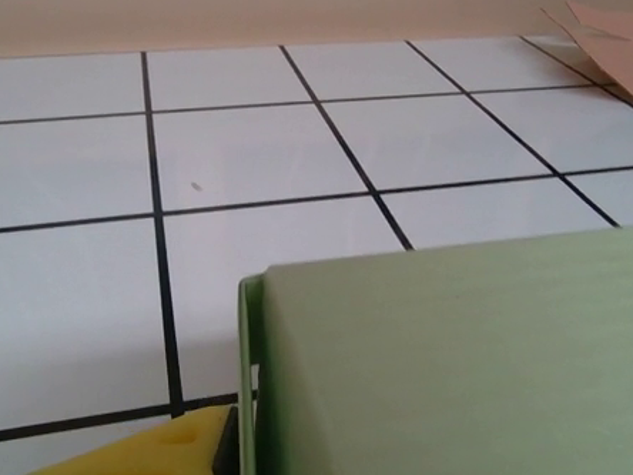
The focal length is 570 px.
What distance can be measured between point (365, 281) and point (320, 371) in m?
0.020

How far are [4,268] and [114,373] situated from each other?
7.1 cm

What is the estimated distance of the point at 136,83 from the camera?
0.346 m

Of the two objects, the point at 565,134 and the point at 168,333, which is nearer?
the point at 168,333

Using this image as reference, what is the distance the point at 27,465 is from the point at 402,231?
0.164 meters

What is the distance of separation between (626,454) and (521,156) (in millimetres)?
262

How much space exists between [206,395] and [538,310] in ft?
0.384

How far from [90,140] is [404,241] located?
0.171 m

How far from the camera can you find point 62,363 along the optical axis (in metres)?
0.176

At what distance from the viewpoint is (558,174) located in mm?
293

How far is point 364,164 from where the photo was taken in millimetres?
288

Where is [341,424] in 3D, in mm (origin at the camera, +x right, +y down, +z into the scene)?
(3, 21, 65)

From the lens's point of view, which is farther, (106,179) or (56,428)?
(106,179)

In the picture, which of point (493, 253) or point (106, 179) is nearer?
point (493, 253)

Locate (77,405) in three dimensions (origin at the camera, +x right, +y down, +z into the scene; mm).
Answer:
(-72, 50, 165)

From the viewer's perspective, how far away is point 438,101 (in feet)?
1.161

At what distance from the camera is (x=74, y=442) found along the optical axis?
155 mm

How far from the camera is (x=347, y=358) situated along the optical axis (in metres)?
0.073

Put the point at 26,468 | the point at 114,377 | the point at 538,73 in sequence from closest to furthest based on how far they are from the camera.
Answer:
the point at 26,468
the point at 114,377
the point at 538,73

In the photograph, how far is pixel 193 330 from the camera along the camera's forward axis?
192mm

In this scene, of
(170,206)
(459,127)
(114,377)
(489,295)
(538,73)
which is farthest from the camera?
(538,73)

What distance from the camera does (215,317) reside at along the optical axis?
0.198 metres

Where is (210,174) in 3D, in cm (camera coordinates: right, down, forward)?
(-5.2, -3.0, 27.0)
